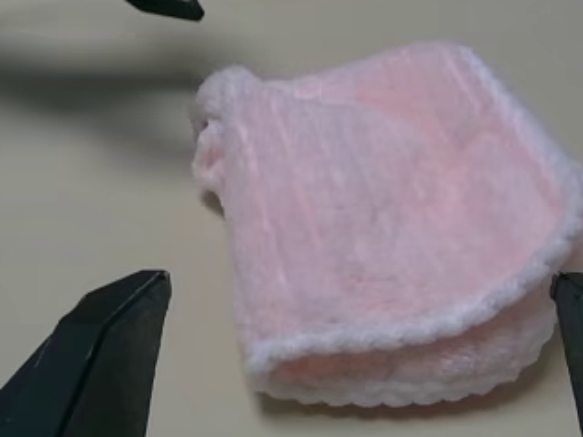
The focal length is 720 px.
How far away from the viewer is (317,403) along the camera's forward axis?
214 mm

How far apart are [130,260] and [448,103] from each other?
139 mm

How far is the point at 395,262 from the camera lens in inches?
9.22

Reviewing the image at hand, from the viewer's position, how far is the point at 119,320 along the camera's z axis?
0.333 ft

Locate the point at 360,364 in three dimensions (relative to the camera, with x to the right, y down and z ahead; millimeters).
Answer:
(21, 44, 214)

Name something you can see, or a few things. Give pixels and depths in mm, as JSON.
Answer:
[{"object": "towel", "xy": [395, 225], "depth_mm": 246}]

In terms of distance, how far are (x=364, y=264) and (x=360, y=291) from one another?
1.1 cm

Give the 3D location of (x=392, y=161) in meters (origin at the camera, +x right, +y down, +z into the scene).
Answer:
(0.038, -0.021, 0.269)

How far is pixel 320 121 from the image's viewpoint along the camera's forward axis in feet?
0.91

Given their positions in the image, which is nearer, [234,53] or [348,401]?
[348,401]

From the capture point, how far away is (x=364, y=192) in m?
0.25

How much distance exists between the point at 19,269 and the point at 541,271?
0.17 m

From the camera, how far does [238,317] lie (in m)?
0.22

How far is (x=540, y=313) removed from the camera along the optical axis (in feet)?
0.74

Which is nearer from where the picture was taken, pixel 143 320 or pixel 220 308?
pixel 143 320

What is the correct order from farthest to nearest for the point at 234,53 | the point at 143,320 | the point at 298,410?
1. the point at 234,53
2. the point at 298,410
3. the point at 143,320

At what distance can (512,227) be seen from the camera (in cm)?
23.9

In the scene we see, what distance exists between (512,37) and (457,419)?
344 mm
